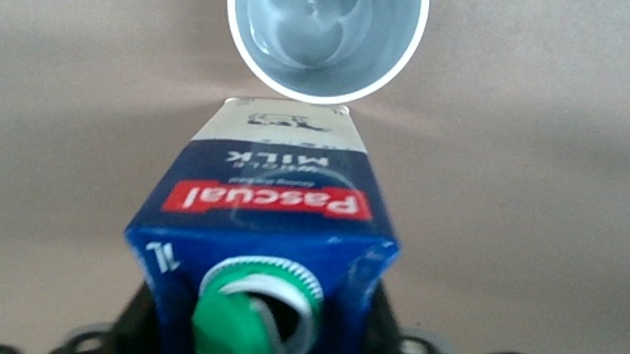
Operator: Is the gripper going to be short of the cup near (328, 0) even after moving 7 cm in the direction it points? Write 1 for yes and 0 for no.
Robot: 1
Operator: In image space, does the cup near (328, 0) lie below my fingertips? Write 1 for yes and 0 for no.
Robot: 0
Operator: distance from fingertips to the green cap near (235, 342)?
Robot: 5.6 cm
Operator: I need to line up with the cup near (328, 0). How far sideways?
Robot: right 2.9 cm
